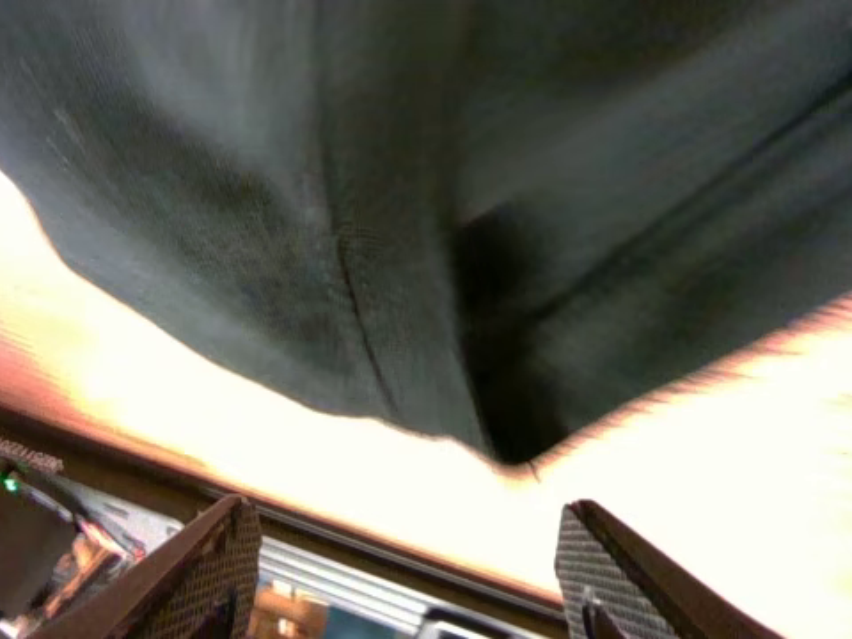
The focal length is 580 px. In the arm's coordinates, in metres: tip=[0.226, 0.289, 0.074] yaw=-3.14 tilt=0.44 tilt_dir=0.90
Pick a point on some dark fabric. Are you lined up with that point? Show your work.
Dark fabric: pixel (460, 210)
Going straight down, the gripper lands at: (495, 245)
Offset right in the picture: about -0.010 m
Offset up in the picture: about 0.009 m
Picture right, in the arm's axes = (cos(yaw), sin(yaw)) = (cos(-3.14), sin(-3.14)) = (-1.000, -0.002)
Picture up, in the arm's axes = (-sin(yaw), cos(yaw)) = (0.002, -1.000)
Move = offset right * picture right + offset up * picture up = -0.010 * (-1.000, -0.002) + 0.009 * (0.002, -1.000) = (0.010, -0.009) m
Target = tip + move = (0.226, 0.289) + (0.010, -0.009) = (0.236, 0.280) m
Distance to move = sqrt(0.010^2 + (-0.009)^2) = 0.013 m
Lined up (within 0.02 m)? 0.013 < 0.02, so yes
